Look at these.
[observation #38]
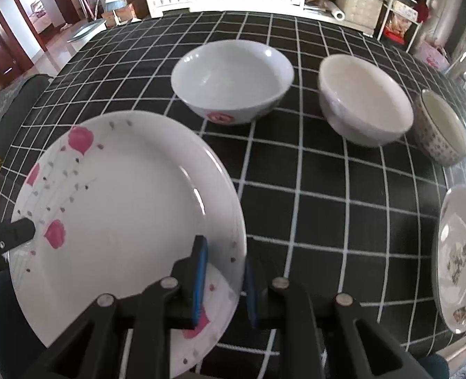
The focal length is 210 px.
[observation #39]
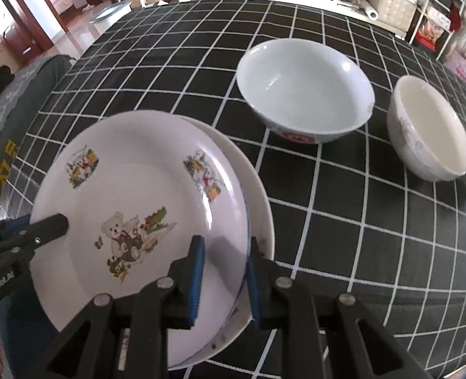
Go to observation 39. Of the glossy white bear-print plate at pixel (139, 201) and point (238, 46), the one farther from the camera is point (238, 46).
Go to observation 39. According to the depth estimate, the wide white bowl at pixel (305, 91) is 179 millimeters from the camera.
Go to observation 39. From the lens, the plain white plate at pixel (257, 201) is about 124 millimeters away.
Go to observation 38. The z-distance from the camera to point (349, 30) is 316 millimeters.
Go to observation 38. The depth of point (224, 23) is 318 millimeters.
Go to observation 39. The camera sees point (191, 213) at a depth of 128 millimeters.
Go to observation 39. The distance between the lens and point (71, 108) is 235 millimeters.
